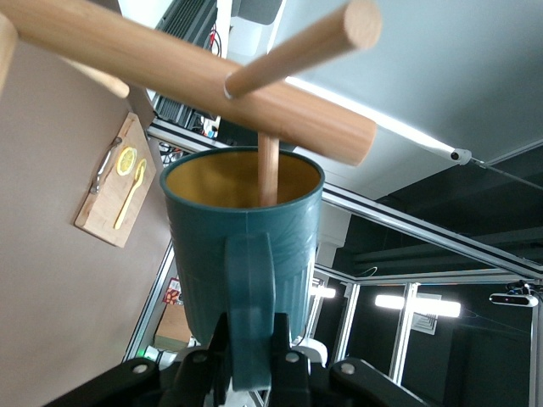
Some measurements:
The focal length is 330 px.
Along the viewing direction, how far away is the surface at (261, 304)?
Approximately 12.2 centimetres

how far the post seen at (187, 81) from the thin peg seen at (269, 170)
Approximately 5.2 centimetres

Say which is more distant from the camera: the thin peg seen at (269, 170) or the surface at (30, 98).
The surface at (30, 98)

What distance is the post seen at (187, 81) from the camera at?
Approximately 13.0 centimetres

